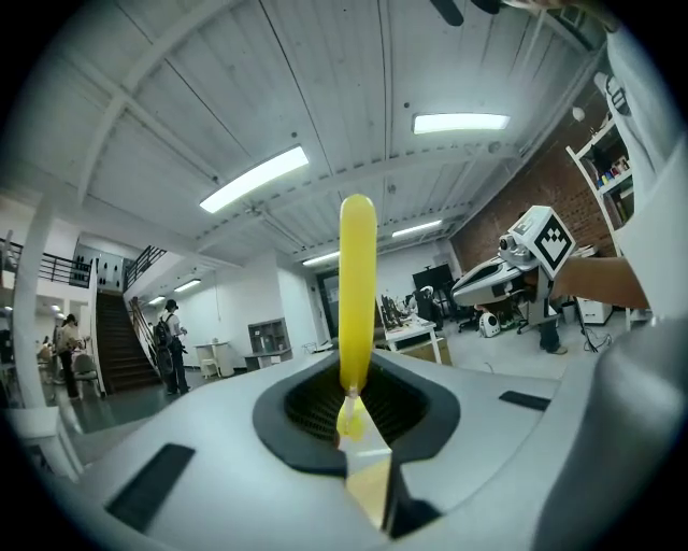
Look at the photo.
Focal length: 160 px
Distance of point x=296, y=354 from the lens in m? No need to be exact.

3.0 metres.

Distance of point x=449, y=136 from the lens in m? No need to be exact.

1.6 metres.

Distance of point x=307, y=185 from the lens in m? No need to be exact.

2.0 metres.

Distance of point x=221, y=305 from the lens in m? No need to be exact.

3.3 metres.

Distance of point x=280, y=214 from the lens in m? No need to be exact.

2.5 metres.

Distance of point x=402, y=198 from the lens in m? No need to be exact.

3.0 metres.

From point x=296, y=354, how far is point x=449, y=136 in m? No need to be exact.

4.5 metres.

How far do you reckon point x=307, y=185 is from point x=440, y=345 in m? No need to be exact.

2.7 metres.

